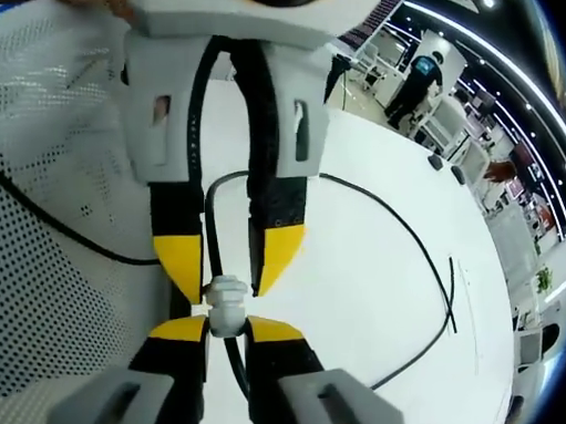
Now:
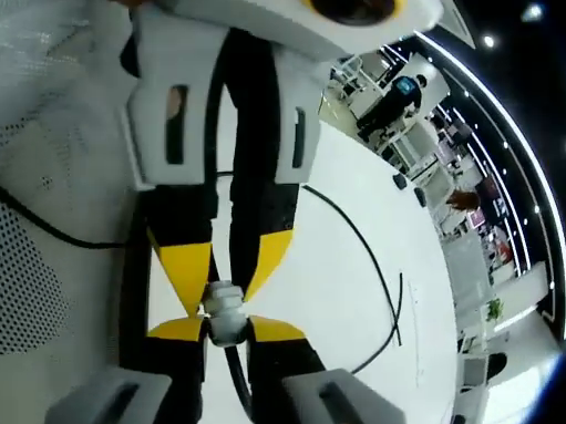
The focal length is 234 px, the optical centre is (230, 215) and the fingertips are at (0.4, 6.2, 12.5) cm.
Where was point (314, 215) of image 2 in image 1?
[352, 208]
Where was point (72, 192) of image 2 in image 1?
[113, 212]
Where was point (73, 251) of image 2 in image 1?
[122, 269]
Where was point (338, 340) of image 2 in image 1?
[391, 332]
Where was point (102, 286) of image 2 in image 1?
[152, 301]
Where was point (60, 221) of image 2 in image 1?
[105, 240]
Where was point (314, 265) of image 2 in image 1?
[358, 258]
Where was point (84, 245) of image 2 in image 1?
[132, 262]
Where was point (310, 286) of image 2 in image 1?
[357, 280]
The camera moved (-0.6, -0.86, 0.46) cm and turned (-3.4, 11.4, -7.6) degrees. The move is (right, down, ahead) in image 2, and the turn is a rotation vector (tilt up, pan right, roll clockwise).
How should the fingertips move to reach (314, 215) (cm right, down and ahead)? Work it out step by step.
In image 1: (352, 208)
Lens distortion: too large to triangulate
Depth by eye: about 35.2 cm
Right of the camera: about 13.2 cm
Down from the camera: about 0.0 cm
From the fingertips = (right, down, depth) - fingertips = (13.2, 0.0, 35.2) - (0.4, 6.2, 12.5) = (12.8, -6.2, 22.7) cm
Between the fingers? no
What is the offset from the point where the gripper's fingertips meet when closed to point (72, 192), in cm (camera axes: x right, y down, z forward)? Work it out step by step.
In image 1: (113, 212)
Lens distortion: too large to triangulate
Depth by eye: about 19.6 cm
Right of the camera: about -15.8 cm
Down from the camera: about -2.3 cm
From the fingertips = (right, down, depth) - fingertips = (-15.8, -2.3, 19.6) - (0.4, 6.2, 12.5) = (-16.2, -8.5, 7.1) cm
Between the fingers? no
